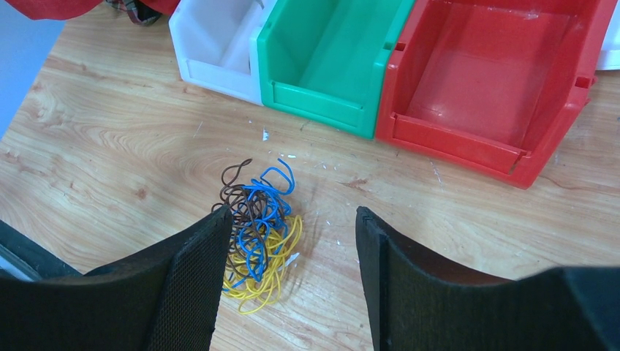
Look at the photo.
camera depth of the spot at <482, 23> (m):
0.29
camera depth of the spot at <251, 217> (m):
0.27
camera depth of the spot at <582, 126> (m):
0.25
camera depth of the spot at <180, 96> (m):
0.41
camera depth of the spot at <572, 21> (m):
0.27
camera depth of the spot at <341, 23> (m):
0.35
